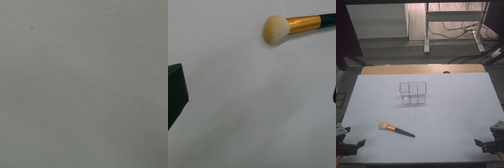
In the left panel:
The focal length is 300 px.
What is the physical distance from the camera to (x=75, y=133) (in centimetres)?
16.0

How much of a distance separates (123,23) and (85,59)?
3.2 centimetres

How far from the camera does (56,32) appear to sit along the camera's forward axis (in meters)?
0.182

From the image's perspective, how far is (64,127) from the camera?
0.530 feet

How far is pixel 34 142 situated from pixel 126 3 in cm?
9.9

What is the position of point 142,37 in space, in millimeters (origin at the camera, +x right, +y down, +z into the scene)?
(35, -28, 173)

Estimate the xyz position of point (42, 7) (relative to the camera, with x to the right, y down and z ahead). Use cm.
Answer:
(-2.6, -4.9, 19.0)

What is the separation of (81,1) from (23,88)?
0.213ft

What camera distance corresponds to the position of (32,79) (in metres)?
0.174

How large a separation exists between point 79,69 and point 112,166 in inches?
2.22

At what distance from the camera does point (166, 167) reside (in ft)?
0.486

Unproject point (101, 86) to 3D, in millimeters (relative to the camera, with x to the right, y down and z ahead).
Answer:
(10, 1, 166)

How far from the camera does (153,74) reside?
16.4cm

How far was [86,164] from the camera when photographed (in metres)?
0.154

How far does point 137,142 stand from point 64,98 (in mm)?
46

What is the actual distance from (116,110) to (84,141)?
2.4cm

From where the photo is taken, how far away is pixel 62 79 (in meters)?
0.171

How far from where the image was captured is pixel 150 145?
0.153 metres
